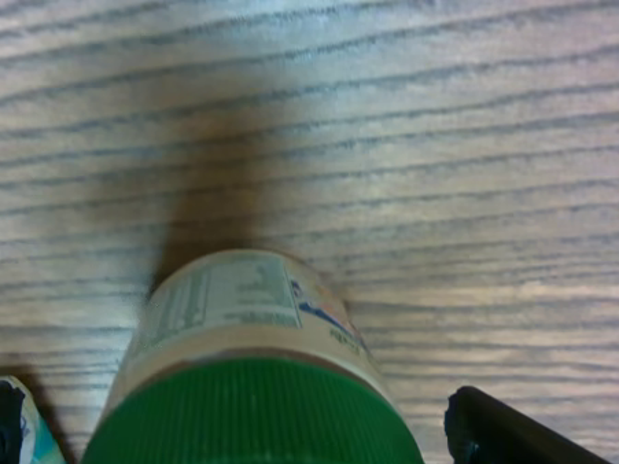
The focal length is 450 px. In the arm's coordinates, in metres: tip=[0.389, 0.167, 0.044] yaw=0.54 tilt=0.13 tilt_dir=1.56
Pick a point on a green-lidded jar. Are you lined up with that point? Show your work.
Green-lidded jar: at (251, 412)
Spot straight below the gripper: (235, 305)
Error right in the picture ≈ 0.000 m
Error up in the picture ≈ 0.017 m, ignoring height (the point only appears below the landing spot because of the viewpoint)
Picture right, in the arm's axes = (cos(yaw), sin(yaw)) = (cos(0.54), sin(0.54)) = (0.858, 0.514)
Picture up, in the arm's axes = (-sin(yaw), cos(yaw)) = (-0.514, 0.858)
Move = error right * picture right + error up * picture up = 0.000 * (0.858, 0.514) + 0.017 * (-0.514, 0.858) = (-0.009, 0.015) m
Target = tip + move = (0.389, 0.167) + (-0.009, 0.015) = (0.380, 0.182) m
Length of the move = sqrt((-0.009)^2 + 0.015^2) = 0.017 m
Lined up (within 0.02 m)? 0.017 < 0.02, so yes
